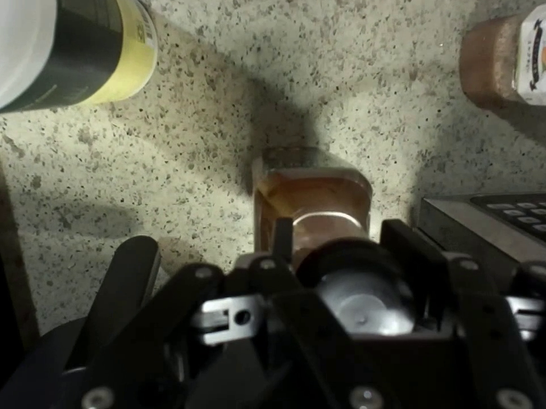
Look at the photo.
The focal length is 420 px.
Input: I want to know how far pixel (65, 242) is from the camera. Measure in cm.
Output: Roughly 35.4 cm
Input: Distance between pixel (65, 242) and pixel (191, 181) please
Measure in cm.
Output: Roughly 12.1 cm
Input: Pixel (234, 171) and pixel (74, 30): distance, in cm?
Output: Roughly 19.9 cm
Input: Need the farther of pixel (327, 32) and pixel (482, 380) from the camera.
Output: Pixel (327, 32)
Input: Work out which of pixel (362, 114) and pixel (74, 30) is closer to the camera.
Output: Pixel (74, 30)
Input: Depth reading at pixel (234, 171), in cm?
Output: Roughly 34.9 cm
Input: Can you tell how far pixel (191, 181) is from the camera, in cm?
Output: Roughly 34.8 cm
